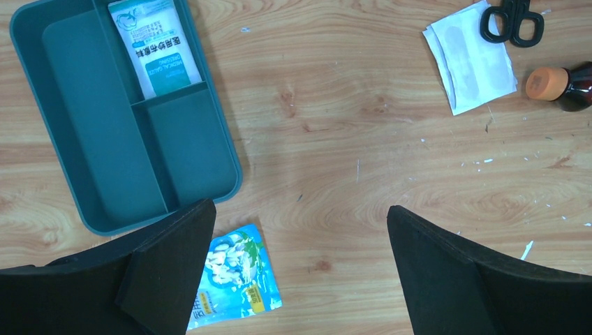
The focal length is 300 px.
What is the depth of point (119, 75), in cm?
26.7
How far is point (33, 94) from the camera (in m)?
0.266
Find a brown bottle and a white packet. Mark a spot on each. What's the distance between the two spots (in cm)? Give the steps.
Brown bottle: pixel (560, 85), depth ≈ 25.9 cm
White packet: pixel (144, 17), depth ≈ 28.3 cm
Difference across the image ≈ 38.1 cm
Depth difference = 28.3 - 25.9 = 2.4 cm
Distance = sqrt(difference across the image^2 + depth difference^2) = sqrt(38.1^2 + 2.4^2) = 38.2 cm
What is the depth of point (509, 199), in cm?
30.4
